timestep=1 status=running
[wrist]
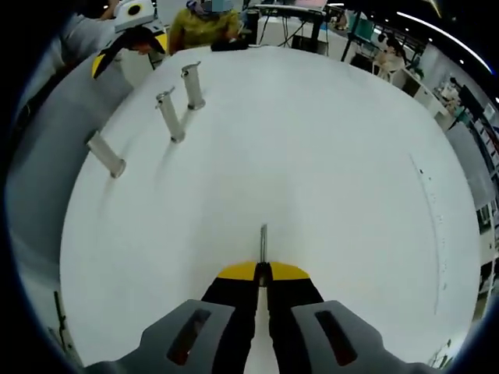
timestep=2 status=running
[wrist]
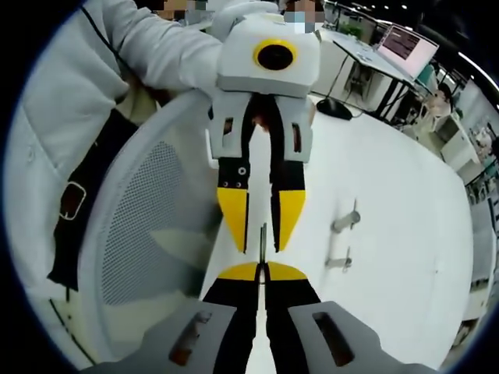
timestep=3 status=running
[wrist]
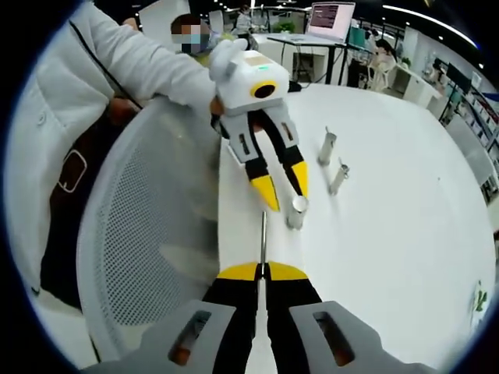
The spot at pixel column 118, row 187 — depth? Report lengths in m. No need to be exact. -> roughly 0.15 metres
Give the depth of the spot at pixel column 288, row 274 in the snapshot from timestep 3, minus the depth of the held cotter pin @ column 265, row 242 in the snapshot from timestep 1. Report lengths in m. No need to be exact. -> -0.04 metres
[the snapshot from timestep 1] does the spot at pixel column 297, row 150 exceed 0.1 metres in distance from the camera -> yes
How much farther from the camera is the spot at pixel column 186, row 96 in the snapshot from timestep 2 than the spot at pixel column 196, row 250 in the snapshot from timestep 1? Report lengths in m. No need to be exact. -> 0.07 metres
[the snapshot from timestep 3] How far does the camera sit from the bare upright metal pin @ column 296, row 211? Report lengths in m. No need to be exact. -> roughly 0.18 metres
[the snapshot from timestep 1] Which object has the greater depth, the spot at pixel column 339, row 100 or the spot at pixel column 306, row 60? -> the spot at pixel column 306, row 60
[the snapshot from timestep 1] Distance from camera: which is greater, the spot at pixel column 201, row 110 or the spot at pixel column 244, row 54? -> the spot at pixel column 244, row 54
